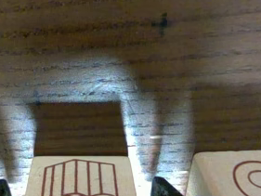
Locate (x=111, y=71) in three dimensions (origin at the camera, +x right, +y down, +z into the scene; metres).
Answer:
(-0.005, -0.007, 0.079)

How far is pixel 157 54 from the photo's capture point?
0.08 metres

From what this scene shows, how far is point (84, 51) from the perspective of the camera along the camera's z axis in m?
0.07

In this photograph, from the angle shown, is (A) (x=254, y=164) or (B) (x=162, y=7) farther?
(A) (x=254, y=164)

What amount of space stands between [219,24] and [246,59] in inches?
0.50

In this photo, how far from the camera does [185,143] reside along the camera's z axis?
0.314 feet

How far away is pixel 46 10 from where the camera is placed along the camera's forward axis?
0.07 metres

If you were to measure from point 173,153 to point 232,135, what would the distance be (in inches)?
0.71

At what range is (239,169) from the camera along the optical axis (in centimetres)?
9.4

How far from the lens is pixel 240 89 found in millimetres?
88

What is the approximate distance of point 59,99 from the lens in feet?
0.27

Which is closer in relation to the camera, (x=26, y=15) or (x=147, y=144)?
(x=26, y=15)

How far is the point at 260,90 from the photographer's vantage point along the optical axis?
3.50 inches

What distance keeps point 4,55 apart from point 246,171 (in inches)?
2.96

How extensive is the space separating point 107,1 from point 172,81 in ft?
0.09

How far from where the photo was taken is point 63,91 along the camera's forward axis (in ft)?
0.26

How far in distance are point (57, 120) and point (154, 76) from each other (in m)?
0.03

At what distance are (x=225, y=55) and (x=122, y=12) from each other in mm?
29

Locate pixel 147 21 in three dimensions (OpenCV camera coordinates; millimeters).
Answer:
(4, -18, 73)

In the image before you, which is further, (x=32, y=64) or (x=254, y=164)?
(x=254, y=164)

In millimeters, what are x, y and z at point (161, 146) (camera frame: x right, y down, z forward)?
(9, 15, 95)
